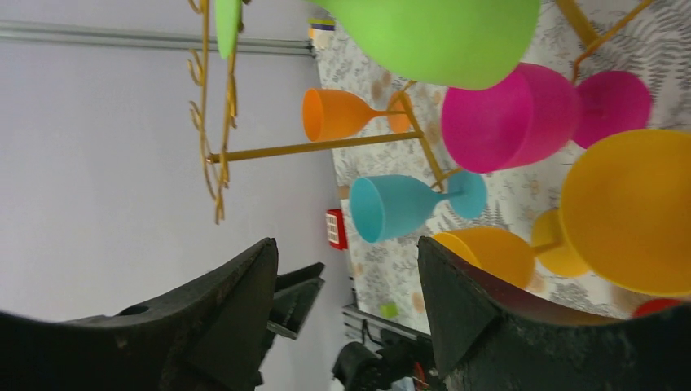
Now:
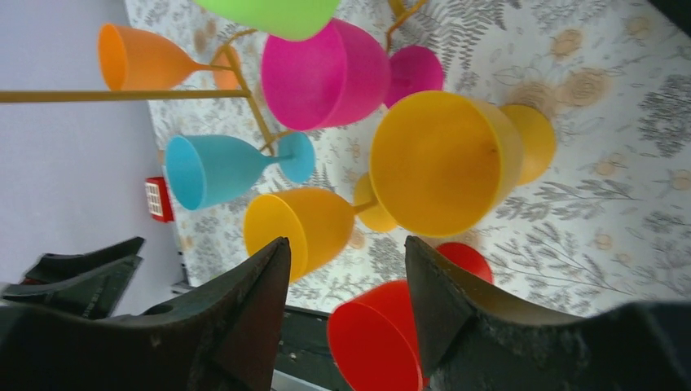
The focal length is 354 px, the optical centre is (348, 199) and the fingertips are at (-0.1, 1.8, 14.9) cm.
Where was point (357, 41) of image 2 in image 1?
[545, 82]
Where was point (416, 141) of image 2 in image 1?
[620, 183]
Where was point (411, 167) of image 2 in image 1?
[613, 212]
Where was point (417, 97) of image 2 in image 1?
[621, 136]
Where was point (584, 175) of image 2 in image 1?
out of view
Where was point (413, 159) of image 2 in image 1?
[616, 203]
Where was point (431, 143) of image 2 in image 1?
[641, 186]
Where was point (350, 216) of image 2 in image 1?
[529, 257]
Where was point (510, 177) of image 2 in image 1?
out of view
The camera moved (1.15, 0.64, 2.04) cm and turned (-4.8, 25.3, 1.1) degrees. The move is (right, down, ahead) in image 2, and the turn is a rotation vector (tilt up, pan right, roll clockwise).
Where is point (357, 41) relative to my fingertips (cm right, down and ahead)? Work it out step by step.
Same point in image 1: (545, 82)
Lens distortion: small
With the camera's turn undone = (545, 82) rotated by (4.8, -25.3, -1.1) degrees = (372, 63)
Shift in y = 63 - 41 = 22 px
Pixels from centre = 63 - 199 = -136 px
Depth = (focal length × move down - pixels from centre × move ahead) / shift = (354 × 0.64 - (-136) × 2.04) / 22 = (226.56 - (-277.44)) / 22 = 504 / 22 = 22.9 cm
Right of the camera = (x - centre x) × depth / focal length = (357 - 348) × 22.9 / 354 = 0.6 cm
Down from the camera = (y - centre y) × depth / focal length = (41 - 199) × 22.9 / 354 = -10.2 cm
Offset = (right, down, depth) - fingertips = (0.6, -10.2, 22.9) - (-0.1, 1.8, 14.9) = (0.7, -12.0, 8.0) cm
Between the fingers? no
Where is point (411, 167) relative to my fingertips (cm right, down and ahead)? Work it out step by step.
Same point in image 1: (613, 212)
Lens distortion: small
With the camera's turn undone = (613, 212) rotated by (4.8, -25.3, -1.1) degrees = (420, 179)
Shift in y = 179 - 167 = 12 px
Pixels from centre = 179 - 199 = -20 px
Depth = (focal length × move down - pixels from centre × move ahead) / shift = (354 × 0.64 - (-20) × 2.04) / 12 = (226.56 - (-40.8)) / 12 = 267.36 / 12 = 22.3 cm
Right of the camera = (x - centre x) × depth / focal length = (411 - 348) × 22.3 / 354 = 4.0 cm
Down from the camera = (y - centre y) × depth / focal length = (167 - 199) × 22.3 / 354 = -2.0 cm
Offset = (right, down, depth) - fingertips = (4.0, -2.0, 22.3) - (-0.1, 1.8, 14.9) = (4.1, -3.8, 7.4) cm
Between the fingers? no
